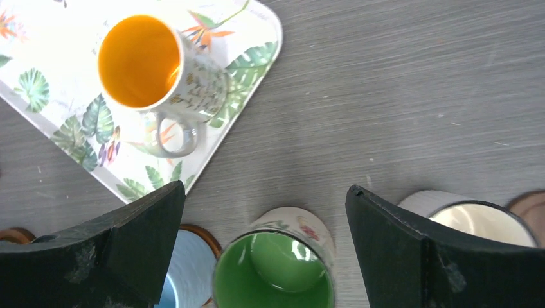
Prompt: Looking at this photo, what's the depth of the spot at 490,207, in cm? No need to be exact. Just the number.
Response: 21

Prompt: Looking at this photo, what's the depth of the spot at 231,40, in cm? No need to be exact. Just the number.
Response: 35

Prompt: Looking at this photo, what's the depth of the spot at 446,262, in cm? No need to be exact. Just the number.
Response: 7

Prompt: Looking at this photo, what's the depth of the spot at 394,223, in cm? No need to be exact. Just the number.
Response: 9

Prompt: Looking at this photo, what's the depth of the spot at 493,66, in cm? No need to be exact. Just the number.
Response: 29

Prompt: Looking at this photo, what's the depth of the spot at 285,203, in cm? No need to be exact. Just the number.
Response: 34

